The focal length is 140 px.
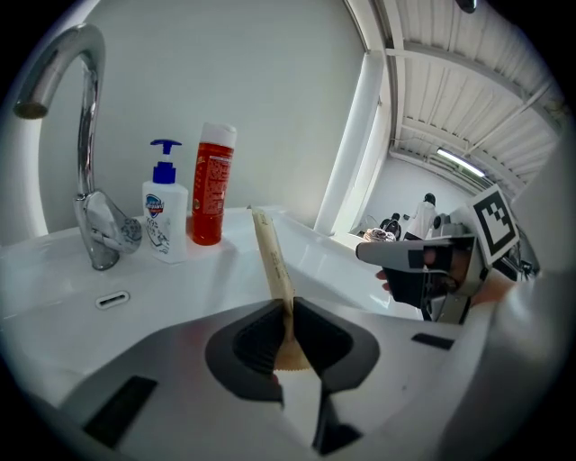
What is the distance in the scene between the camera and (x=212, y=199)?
0.675 feet

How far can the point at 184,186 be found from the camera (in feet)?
1.06

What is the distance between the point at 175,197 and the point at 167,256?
3.49 inches

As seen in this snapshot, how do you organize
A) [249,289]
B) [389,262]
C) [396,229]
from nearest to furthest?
[389,262]
[249,289]
[396,229]

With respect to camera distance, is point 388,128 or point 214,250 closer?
point 214,250

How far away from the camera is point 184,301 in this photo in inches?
7.21

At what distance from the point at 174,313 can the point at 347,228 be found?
227.8 cm

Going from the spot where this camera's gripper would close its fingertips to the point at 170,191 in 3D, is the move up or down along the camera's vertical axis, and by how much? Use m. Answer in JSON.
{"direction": "up", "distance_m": 0.103}

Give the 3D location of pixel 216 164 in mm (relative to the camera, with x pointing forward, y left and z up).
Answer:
(183, 110, 105)

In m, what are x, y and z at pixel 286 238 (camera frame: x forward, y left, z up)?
(0.414, 0.004, -0.019)

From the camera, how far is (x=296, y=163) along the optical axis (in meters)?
0.67

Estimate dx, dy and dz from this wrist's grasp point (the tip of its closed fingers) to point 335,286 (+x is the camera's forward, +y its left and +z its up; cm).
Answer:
(16.8, -9.6, -6.7)

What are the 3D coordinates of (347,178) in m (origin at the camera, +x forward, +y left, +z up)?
(1.061, -0.512, 0.456)

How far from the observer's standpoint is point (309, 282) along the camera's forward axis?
0.28m

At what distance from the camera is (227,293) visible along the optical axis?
0.26 m

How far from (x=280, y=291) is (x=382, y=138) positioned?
2513 millimetres

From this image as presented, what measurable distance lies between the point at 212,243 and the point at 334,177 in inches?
44.70

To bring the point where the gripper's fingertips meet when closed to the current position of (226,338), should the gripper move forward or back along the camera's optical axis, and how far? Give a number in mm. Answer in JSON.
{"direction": "back", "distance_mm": 55}

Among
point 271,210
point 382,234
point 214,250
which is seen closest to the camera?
point 214,250

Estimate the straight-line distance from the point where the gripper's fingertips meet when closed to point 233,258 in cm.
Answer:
19.1

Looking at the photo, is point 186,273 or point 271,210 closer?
point 186,273

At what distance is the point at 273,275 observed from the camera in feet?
0.36

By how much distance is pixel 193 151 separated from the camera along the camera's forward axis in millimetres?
298

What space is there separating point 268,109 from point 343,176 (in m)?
0.87

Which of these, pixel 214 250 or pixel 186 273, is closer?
pixel 186 273

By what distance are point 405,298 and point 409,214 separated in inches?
155.62

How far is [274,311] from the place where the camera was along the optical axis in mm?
91
